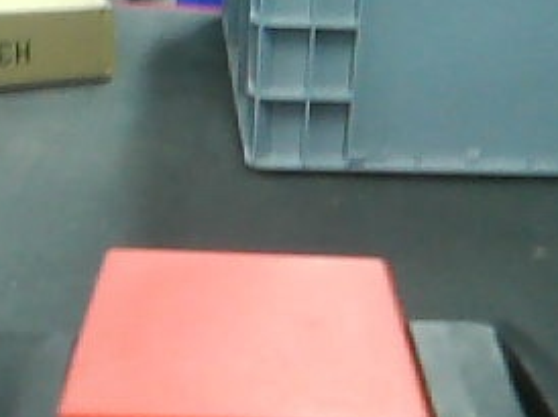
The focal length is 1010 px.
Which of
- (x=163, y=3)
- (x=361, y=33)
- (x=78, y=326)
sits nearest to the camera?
(x=78, y=326)

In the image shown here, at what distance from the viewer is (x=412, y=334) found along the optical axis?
0.356 feet

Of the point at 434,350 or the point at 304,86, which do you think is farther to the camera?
the point at 304,86

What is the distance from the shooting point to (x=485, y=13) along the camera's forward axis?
80.9cm

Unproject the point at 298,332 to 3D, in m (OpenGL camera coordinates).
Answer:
(0.002, -0.013, -0.108)

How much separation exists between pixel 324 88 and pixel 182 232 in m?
0.179

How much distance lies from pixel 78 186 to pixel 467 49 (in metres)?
0.337

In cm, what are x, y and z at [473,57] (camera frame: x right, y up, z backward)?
(15.9, 12.4, -82.5)

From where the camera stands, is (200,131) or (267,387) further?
(200,131)

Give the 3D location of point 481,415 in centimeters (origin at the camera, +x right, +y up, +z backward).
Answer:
(1.9, -1.9, -9.7)

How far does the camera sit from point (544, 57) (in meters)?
0.828

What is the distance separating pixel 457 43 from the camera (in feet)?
2.686

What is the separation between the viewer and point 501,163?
0.862 meters

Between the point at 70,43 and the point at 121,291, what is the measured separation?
0.960 meters

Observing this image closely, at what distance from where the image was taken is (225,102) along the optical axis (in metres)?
1.021

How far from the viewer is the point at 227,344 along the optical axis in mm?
105

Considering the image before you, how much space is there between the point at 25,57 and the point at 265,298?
0.954m

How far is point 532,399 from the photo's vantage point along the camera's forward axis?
3.88 inches

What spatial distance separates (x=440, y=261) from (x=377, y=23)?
20.6cm

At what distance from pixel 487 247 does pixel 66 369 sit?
0.677 metres

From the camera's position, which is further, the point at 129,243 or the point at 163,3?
the point at 163,3

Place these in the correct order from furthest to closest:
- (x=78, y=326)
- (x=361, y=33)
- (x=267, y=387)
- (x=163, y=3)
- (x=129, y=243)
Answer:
(x=163, y=3) > (x=361, y=33) > (x=129, y=243) > (x=78, y=326) > (x=267, y=387)

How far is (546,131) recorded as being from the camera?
33.59 inches
